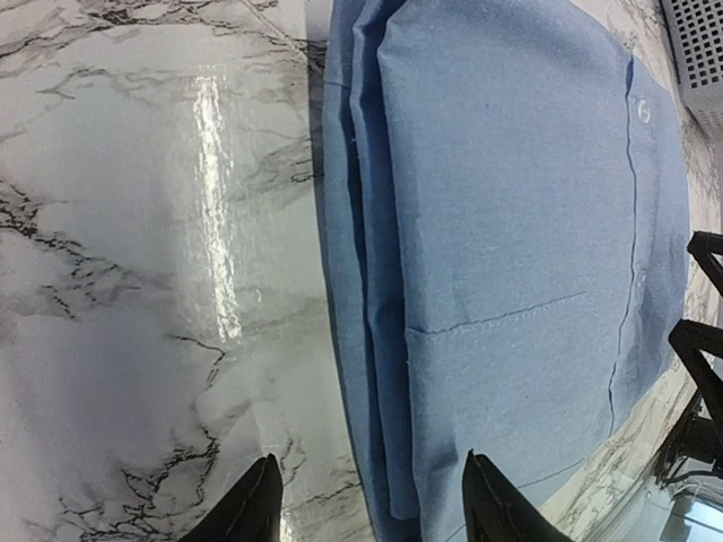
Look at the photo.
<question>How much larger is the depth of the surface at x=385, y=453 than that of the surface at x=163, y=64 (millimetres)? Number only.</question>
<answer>41</answer>
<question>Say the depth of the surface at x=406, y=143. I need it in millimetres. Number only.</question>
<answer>99</answer>
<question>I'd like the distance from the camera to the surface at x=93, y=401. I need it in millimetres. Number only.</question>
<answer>79</answer>
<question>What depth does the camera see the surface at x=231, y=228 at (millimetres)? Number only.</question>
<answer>95</answer>
